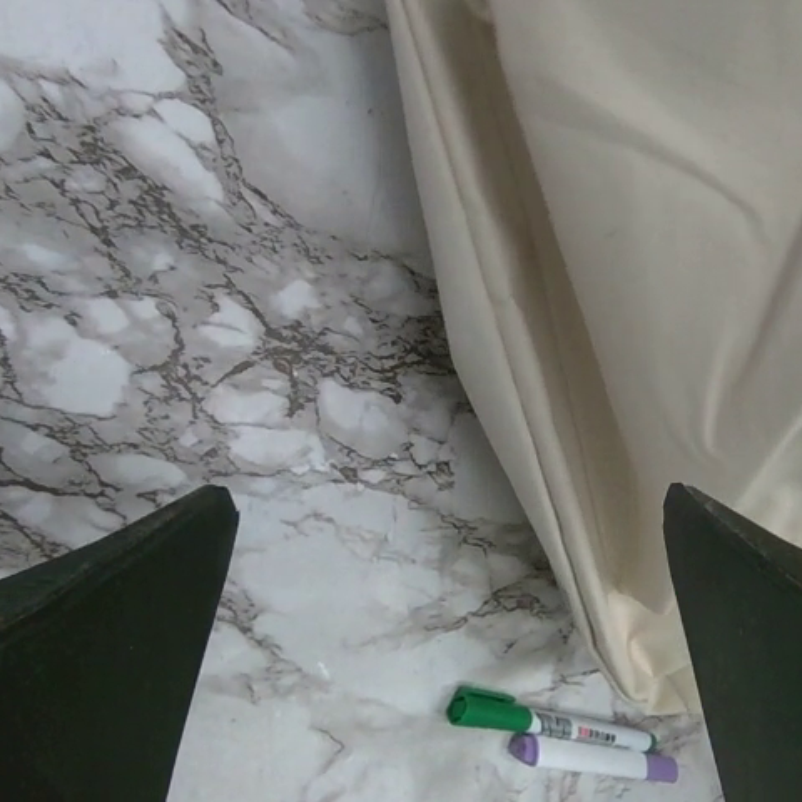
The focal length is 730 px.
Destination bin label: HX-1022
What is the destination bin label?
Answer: The destination bin label is HX-1022.
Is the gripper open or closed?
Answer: It is open.
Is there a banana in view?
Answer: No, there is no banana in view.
What is the remaining forward travel for the fingers to reach the green-capped marker at pixel (548,719)?
Answer: about 1.8 centimetres
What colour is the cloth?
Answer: The cloth is cream.
